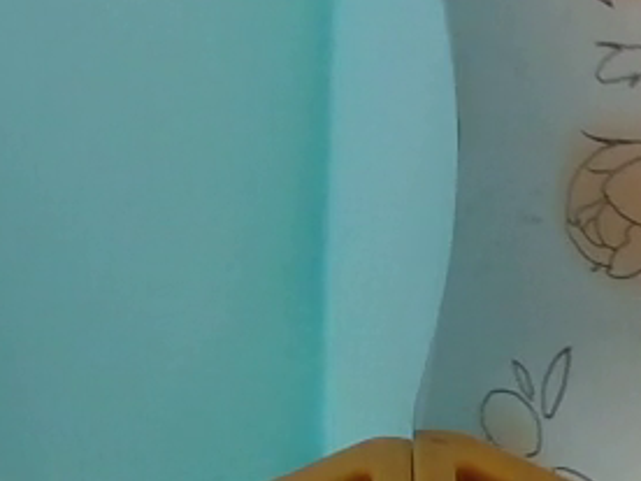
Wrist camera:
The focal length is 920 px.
Which one's nearer, the spot at 611,252 or the spot at 321,307?
1: the spot at 611,252
2: the spot at 321,307
1
Which is the far one, the spot at 29,94 or the spot at 384,475?
1: the spot at 384,475
2: the spot at 29,94
2
Find the real distance, not the image one, between the spot at 361,214 and the spot at 321,307.
1: 81 mm
2: 47 mm
3: 27 mm
4: 16 mm
4
